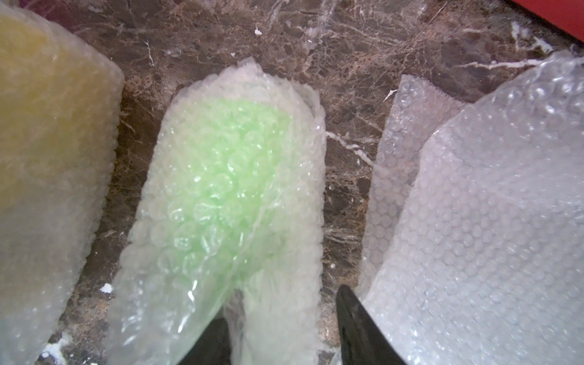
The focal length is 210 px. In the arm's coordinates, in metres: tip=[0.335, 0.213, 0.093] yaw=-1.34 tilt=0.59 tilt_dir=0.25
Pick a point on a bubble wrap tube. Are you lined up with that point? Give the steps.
Bubble wrap tube: at (475, 295)
Spot straight below the gripper: (292, 260)
Offset right in the image ≈ 0.143 m
Offset up in the image ≈ -0.022 m
Image right, in the arm's axes = (cos(yaw), sin(yaw)) = (cos(-1.34), sin(-1.34)) = (0.229, -0.973)
Image up, in the arm's axes = (-sin(yaw), cos(yaw)) = (0.973, 0.229)
Move = offset right × image right + offset up × image up = 0.143 × (0.229, -0.973) + (-0.022) × (0.973, 0.229) = (0.011, -0.144) m
Goal = tip + move = (0.335, 0.213) + (0.011, -0.144) = (0.346, 0.069) m
Length of the move = √(0.011² + (-0.144)²) = 0.144 m
Lined up (within 0.02 m)? 0.144 ≥ 0.02, so no
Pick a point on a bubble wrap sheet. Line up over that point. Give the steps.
Bubble wrap sheet: at (61, 84)
Spot straight below the gripper: (292, 260)
Offset right in the image ≈ -0.143 m
Offset up in the image ≈ 0.108 m
Image right, in the arm's axes = (cos(yaw), sin(yaw)) = (cos(-1.34), sin(-1.34)) = (0.229, -0.973)
Image up, in the arm's axes = (-sin(yaw), cos(yaw)) = (0.973, 0.229)
Move = offset right × image right + offset up × image up = -0.143 × (0.229, -0.973) + 0.108 × (0.973, 0.229) = (0.072, 0.164) m
Goal = tip + move = (0.335, 0.213) + (0.072, 0.164) = (0.407, 0.377) m
Length of the move = √(0.072² + 0.164²) = 0.179 m
Lined up to begin with (within 0.02 m)? 0.179 ≥ 0.02, so no
